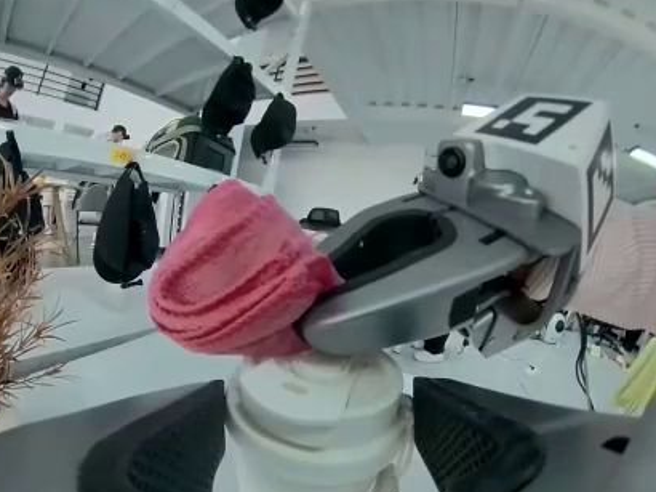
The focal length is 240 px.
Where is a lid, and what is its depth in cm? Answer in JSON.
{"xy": [314, 398], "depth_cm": 7.9}
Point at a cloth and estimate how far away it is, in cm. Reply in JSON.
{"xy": [232, 286], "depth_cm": 9.7}
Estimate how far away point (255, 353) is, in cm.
10.9
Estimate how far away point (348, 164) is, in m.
4.216
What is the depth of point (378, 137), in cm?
388.6
